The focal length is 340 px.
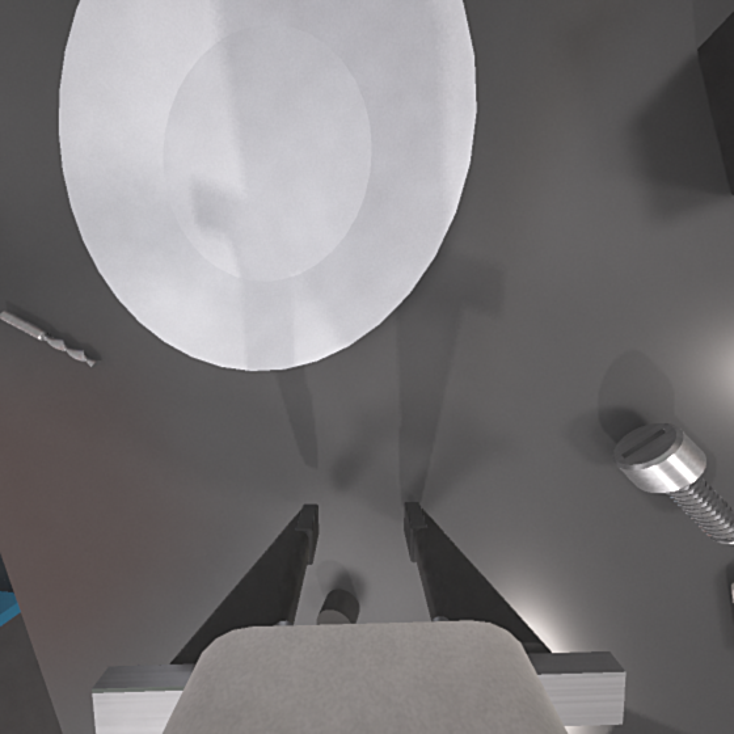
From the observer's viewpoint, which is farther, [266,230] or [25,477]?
[25,477]

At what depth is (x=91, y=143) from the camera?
146 mm

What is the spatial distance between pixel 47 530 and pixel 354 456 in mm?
228

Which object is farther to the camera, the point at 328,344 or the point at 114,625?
the point at 114,625

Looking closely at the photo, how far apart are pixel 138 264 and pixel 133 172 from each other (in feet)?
0.132

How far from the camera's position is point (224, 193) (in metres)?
0.148

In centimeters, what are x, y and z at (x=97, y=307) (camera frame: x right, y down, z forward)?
(-14.5, -3.2, 18.2)

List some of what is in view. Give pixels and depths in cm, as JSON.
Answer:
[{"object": "bolt", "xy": [674, 468], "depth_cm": 10.7}, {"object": "cap", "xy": [338, 608], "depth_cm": 16.5}, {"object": "plate", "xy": [265, 163], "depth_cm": 14.1}]

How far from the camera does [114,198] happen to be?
0.497ft

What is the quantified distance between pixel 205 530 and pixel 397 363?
0.148 meters

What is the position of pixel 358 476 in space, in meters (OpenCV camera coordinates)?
(-0.004, 0.052, 0.162)

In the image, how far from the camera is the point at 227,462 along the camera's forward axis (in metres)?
0.179

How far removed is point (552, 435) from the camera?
5.37 inches

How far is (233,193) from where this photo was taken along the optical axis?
0.147m

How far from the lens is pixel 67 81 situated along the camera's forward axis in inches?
5.47

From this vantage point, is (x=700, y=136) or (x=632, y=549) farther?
(x=632, y=549)

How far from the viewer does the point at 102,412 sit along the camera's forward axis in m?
0.195

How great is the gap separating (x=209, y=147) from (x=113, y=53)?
0.049m
